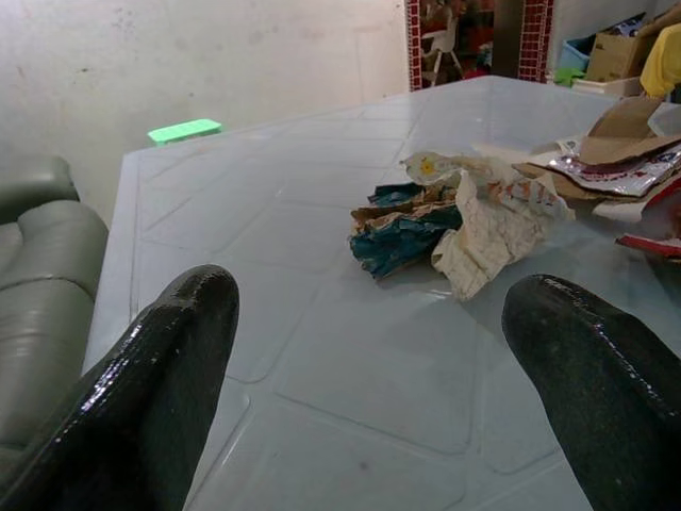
1. please estimate depth for the point at column 204, row 182
Options: 536 mm | 197 mm | 325 mm
536 mm
2. How much greater is the camera distance to the point at column 659, row 118 than to the point at column 245, row 485?
Options: 296 mm | 156 mm
296 mm
3. Tell me the distance between the point at column 616, row 290 and the point at column 300, row 274.
Options: 201 mm | 22 mm | 96 mm | 46 mm
201 mm
4. Give an estimate of the distance between the point at column 245, row 485 and the point at column 439, row 217.
Options: 108 mm | 203 mm
203 mm
5. How far into the scene is the point at column 542, row 320, counting from the camera?
Options: 780 mm | 180 mm | 86 mm | 375 mm
86 mm
6. Depth reading at the point at column 439, row 217?
Options: 436 mm | 299 mm
299 mm
7. The point at column 300, row 274 further away than the point at column 616, row 290?
Options: No | Yes
Yes
8. Estimate the real-world distance between the point at column 204, row 182 and the point at column 542, row 320.
Options: 247 mm | 354 mm | 508 mm | 173 mm
508 mm
